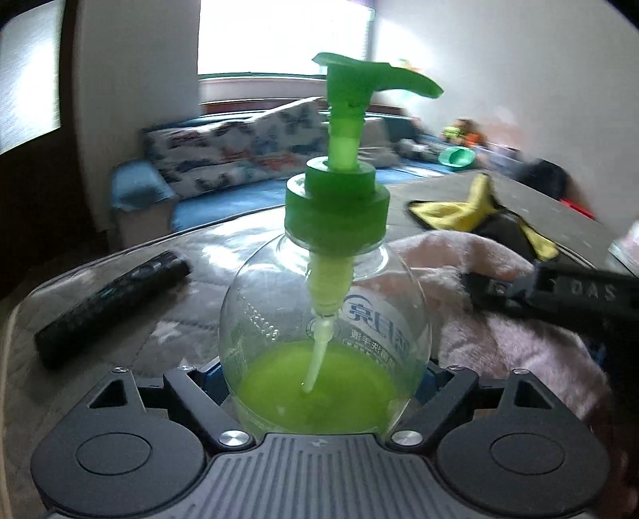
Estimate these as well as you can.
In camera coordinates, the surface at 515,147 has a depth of 179 cm.
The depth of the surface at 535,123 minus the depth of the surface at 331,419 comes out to 147 cm.
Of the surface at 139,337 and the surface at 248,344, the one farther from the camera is the surface at 139,337.
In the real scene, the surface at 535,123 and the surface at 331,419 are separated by 252 cm, point to point.
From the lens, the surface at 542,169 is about 159 cm away.
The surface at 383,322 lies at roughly 10 cm from the camera.
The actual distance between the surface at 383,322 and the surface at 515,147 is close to 251 cm.
